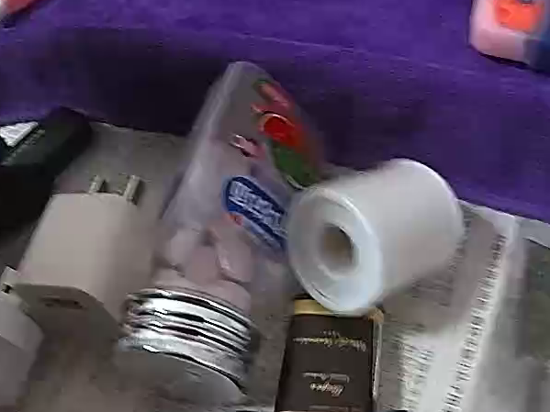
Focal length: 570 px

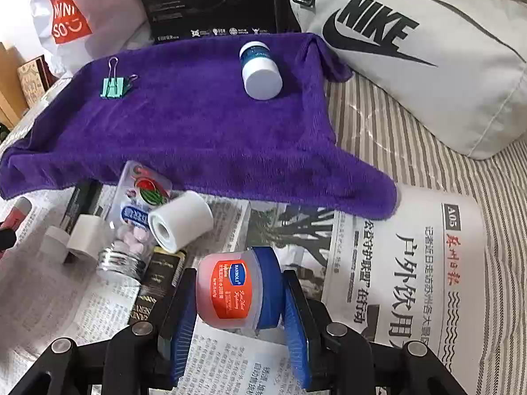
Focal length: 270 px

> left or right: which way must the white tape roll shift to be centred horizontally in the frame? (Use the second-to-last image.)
left
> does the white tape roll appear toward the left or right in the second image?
left
